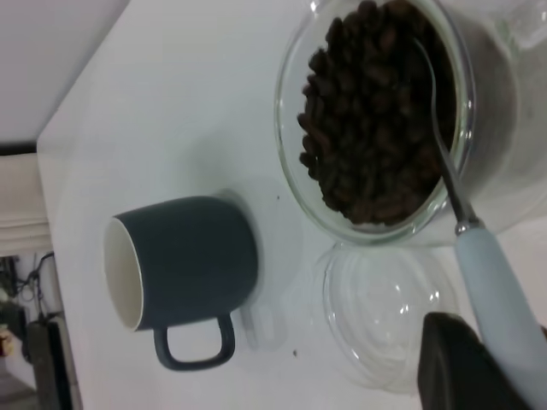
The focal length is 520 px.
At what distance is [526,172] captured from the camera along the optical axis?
0.654 ft

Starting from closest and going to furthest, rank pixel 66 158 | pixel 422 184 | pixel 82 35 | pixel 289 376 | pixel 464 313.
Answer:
pixel 422 184
pixel 464 313
pixel 289 376
pixel 82 35
pixel 66 158

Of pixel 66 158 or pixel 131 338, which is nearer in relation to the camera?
pixel 131 338

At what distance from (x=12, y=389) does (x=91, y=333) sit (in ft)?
8.292

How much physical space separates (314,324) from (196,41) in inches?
8.83

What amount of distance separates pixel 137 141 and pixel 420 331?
1.163ft

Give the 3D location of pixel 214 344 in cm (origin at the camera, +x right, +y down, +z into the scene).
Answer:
(-4.6, 11.4, 44.1)

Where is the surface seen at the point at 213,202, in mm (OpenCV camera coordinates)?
(-40, -6, 372)

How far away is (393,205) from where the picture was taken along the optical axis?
17.1cm

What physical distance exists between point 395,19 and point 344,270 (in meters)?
0.157

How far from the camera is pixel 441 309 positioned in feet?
0.794

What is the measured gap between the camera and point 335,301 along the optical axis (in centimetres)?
30.3

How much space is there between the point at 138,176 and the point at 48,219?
1.406 feet

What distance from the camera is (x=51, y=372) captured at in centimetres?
131.7

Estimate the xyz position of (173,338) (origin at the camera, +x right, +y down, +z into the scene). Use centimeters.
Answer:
(-9.5, 12.7, 51.5)

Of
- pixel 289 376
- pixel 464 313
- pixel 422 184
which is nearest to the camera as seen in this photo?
pixel 422 184

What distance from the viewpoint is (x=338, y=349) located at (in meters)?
0.307

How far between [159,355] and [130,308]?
0.130 ft

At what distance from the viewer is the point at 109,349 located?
0.696 metres

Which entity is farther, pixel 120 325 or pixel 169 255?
pixel 120 325

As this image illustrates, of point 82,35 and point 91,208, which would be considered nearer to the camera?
point 82,35

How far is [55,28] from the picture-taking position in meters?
0.534

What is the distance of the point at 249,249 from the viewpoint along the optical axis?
36.3 centimetres
